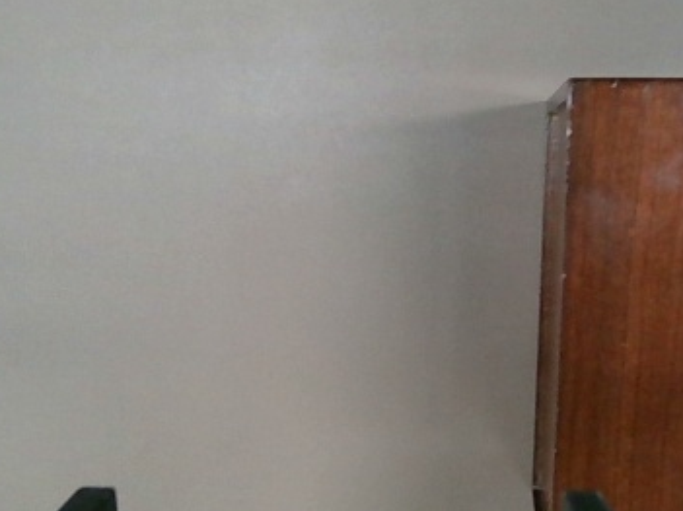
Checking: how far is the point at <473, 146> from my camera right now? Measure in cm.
approximately 63.7 cm
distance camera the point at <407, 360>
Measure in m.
approximately 0.674 m
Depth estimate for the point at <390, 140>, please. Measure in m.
approximately 0.651 m
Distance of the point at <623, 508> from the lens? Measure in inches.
approximately 17.3 in
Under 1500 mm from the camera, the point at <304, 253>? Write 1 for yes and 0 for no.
1
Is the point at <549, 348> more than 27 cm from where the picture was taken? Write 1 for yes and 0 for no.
1
